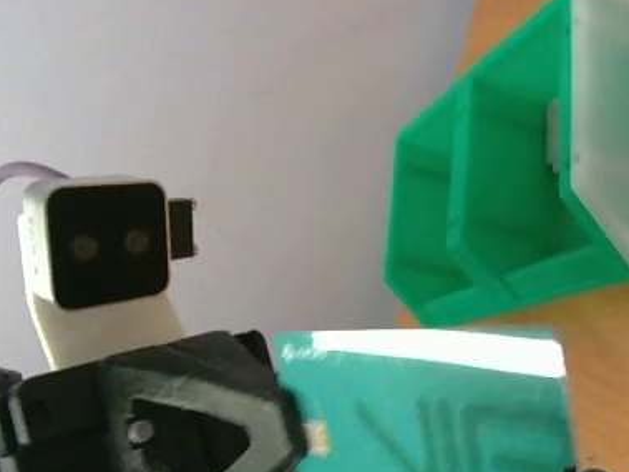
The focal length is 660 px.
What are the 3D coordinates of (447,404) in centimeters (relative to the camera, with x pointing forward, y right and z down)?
(12.1, 2.5, 3.2)

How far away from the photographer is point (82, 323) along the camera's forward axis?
0.226m

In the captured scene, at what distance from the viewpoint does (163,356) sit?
200 mm

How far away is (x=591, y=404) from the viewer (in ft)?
1.313

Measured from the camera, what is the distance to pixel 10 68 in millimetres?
645

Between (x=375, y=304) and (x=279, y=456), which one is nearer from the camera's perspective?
(x=279, y=456)

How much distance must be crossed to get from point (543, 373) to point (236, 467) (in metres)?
0.097

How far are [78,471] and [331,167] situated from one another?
0.564 metres

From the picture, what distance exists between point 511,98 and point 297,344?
0.390m

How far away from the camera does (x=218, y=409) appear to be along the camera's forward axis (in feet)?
0.576

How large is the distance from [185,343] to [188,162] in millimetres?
507

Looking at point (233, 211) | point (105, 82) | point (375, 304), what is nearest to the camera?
point (105, 82)

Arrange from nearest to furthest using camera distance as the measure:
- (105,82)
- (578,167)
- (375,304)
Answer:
1. (578,167)
2. (105,82)
3. (375,304)

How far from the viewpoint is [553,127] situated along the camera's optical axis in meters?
0.486

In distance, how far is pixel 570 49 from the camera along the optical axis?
1.221 ft

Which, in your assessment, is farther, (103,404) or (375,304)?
(375,304)

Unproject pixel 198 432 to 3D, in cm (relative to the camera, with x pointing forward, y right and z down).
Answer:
(21.0, -3.7, 6.4)

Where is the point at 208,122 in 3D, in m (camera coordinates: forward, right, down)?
(0.701, -0.110, -0.118)

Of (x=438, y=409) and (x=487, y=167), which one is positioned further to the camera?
(x=487, y=167)

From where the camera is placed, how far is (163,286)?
24.1 cm

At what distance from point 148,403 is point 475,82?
369mm

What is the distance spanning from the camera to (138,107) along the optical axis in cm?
68.1

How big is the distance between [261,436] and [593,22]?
32.2cm
